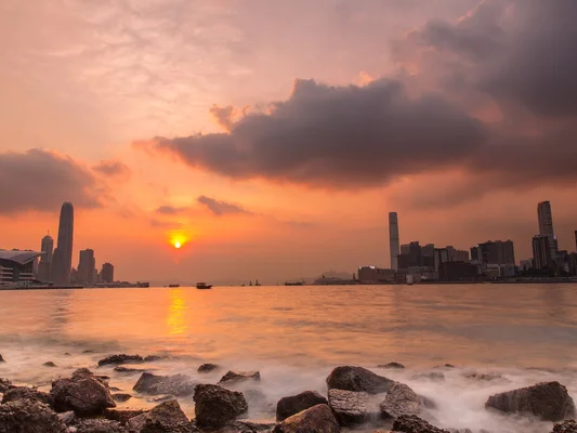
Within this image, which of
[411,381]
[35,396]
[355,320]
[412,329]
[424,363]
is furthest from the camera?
[355,320]

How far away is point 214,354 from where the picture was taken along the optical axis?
1953 cm

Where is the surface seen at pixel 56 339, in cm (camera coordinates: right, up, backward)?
(-1424, -757, -2462)

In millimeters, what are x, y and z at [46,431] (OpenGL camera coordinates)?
(-3812, -3383, -6293)

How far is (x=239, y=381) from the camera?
11.9 metres

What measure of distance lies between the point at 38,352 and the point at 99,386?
1340 cm

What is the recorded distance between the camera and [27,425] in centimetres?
615

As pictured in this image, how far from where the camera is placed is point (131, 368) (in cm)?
1493

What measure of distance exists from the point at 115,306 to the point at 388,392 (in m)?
60.8

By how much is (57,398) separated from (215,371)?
21.4 ft

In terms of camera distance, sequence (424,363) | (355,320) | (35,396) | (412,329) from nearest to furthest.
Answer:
1. (35,396)
2. (424,363)
3. (412,329)
4. (355,320)

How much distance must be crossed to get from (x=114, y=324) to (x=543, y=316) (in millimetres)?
39382

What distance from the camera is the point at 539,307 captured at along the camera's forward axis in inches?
1953

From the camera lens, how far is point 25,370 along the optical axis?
15.1m

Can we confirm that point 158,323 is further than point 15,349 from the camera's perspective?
Yes

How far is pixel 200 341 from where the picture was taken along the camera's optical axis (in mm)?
24059

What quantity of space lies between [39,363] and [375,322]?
25.4 meters

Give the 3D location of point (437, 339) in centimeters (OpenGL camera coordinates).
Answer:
(904, -747, -2469)

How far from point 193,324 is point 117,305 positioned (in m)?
37.0

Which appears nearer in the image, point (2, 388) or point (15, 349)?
point (2, 388)

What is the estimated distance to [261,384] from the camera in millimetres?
12154

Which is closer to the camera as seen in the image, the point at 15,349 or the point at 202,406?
the point at 202,406

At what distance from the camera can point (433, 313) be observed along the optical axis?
43804mm
